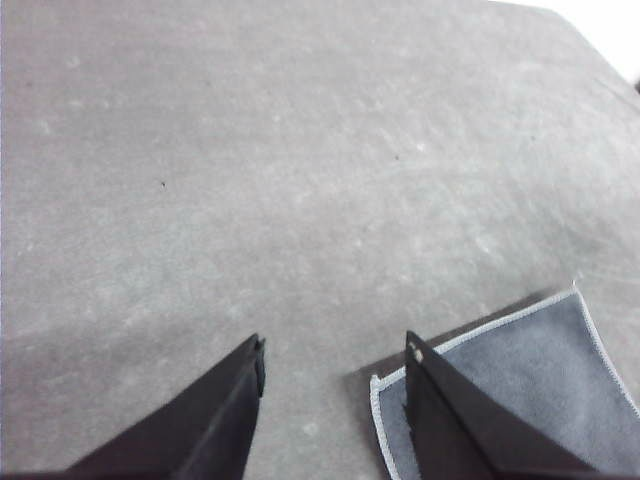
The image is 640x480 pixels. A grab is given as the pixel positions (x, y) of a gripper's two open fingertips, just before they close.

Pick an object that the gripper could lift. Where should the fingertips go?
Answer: [[527, 293], [540, 326]]

